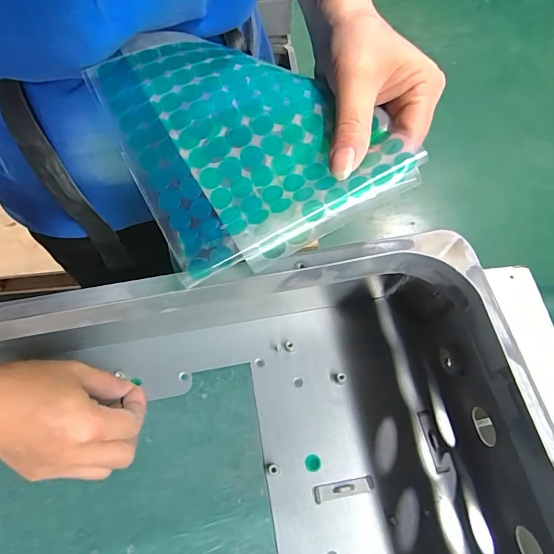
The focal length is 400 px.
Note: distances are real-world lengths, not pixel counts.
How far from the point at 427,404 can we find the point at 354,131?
0.719ft

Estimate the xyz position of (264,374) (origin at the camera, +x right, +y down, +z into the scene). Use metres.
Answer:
(-0.010, 0.080, 0.324)

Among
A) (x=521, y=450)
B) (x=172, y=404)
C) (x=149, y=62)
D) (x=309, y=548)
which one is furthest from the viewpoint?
(x=172, y=404)

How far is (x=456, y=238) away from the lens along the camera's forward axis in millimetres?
249

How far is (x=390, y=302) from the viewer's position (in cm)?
34.9

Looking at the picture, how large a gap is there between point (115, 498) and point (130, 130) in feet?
0.843

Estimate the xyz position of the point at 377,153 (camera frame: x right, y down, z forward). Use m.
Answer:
(0.052, -0.065, 0.207)

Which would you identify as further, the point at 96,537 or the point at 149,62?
the point at 96,537

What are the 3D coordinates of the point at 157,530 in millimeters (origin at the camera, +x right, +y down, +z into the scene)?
(-85, 180, 280)

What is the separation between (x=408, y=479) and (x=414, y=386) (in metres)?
0.068

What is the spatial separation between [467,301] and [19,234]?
1.217 m

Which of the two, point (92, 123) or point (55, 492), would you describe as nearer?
point (55, 492)

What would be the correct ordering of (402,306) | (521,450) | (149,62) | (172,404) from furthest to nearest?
1. (402,306)
2. (172,404)
3. (149,62)
4. (521,450)

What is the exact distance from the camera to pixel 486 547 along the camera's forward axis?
0.886 feet

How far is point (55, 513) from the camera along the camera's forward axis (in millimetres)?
285

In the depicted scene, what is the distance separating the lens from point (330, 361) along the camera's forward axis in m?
0.326

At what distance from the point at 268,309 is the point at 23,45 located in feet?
0.767

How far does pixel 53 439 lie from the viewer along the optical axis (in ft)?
0.788

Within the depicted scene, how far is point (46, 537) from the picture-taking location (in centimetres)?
27.8

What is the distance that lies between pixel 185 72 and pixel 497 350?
230 millimetres

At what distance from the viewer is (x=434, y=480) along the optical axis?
0.289 m

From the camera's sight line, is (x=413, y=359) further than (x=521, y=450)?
Yes

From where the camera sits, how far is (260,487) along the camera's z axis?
11.37 inches
